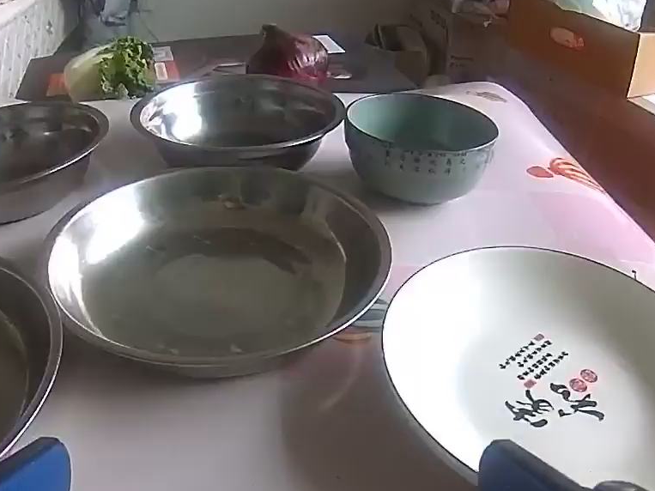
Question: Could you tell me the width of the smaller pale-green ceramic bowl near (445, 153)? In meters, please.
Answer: approx. 0.101 m

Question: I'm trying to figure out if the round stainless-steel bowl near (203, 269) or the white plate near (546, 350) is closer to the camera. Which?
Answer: the white plate

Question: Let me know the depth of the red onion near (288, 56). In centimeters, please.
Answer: approx. 71.4 cm

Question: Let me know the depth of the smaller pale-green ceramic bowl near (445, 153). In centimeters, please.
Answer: approx. 40.4 cm

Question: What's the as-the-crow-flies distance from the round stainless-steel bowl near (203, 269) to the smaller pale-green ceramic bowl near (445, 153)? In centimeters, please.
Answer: approx. 17.5 cm

